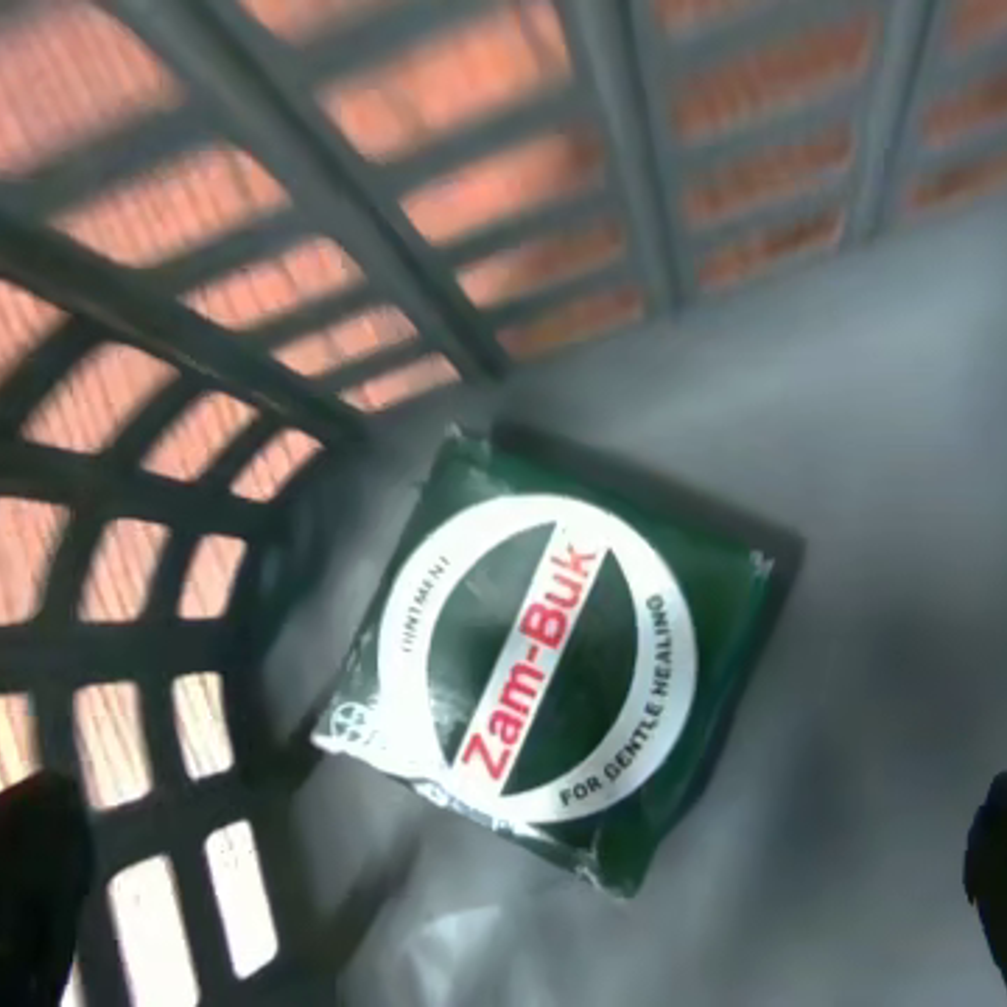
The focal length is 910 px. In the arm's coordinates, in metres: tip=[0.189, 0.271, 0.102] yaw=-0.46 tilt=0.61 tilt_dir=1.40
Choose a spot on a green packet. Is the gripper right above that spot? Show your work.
Green packet: pixel (586, 588)
Where the gripper would land: (592, 748)
Gap right in the picture ≈ -0.002 m
Gap up in the picture ≈ 0.028 m
Picture right, in the arm's axes = (cos(yaw), sin(yaw)) = (cos(-0.46), sin(-0.46)) = (0.896, -0.444)
Picture up, in the arm's axes = (-sin(yaw), cos(yaw)) = (0.444, 0.896)
Move = gap right · picture right + gap up · picture up = -0.002 · (0.896, -0.444) + 0.028 · (0.444, 0.896) = (0.011, 0.026) m
Target = tip + move = (0.189, 0.271) + (0.011, 0.026) = (0.200, 0.297) m
Distance to move = √(0.011² + 0.026²) = 0.028 m
Lined up (within 0.02 m)? 0.028 ≥ 0.02, so no
